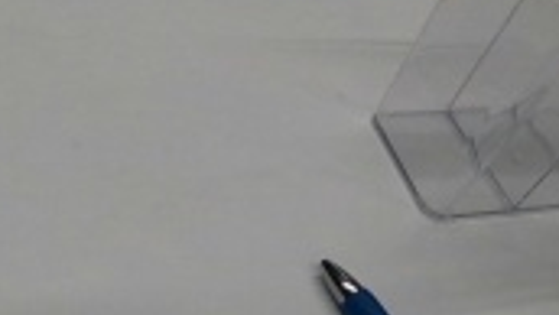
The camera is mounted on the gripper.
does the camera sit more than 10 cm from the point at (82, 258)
yep
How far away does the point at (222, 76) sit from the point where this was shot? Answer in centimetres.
30.3
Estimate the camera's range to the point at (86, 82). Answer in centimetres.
27.4
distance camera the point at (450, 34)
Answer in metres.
0.268
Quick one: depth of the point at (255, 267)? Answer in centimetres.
23.9
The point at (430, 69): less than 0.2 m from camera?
nope
